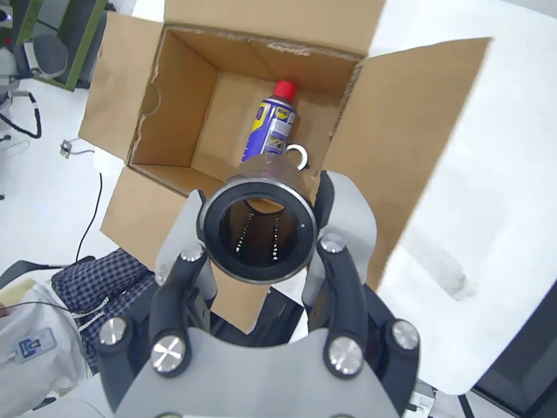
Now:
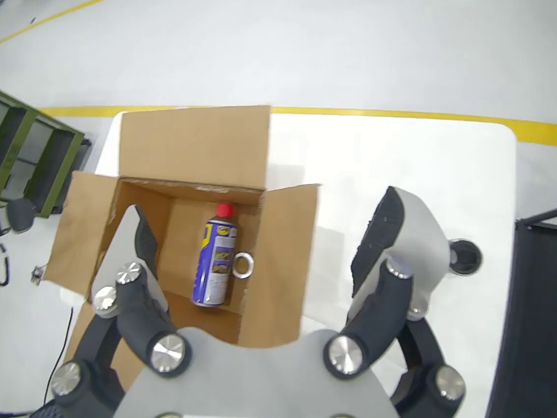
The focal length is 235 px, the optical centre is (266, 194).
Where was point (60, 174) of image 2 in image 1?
[84, 43]
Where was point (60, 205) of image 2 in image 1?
[85, 78]
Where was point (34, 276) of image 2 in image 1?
[63, 149]
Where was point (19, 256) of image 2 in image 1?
[48, 127]
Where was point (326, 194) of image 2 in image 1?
hidden
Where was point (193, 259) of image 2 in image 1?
[238, 144]
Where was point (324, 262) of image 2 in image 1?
hidden
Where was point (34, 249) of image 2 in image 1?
[61, 122]
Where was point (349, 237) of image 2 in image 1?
hidden
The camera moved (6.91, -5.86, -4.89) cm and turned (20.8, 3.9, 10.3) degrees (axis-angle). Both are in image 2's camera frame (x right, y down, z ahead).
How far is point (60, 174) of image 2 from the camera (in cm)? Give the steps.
Match in image 1: (84, 43)
Lens distortion: too large to triangulate
Depth ≈ 160.4 cm
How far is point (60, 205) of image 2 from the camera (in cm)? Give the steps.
Match in image 1: (85, 78)
Lens distortion: too large to triangulate
Depth ≈ 165.2 cm
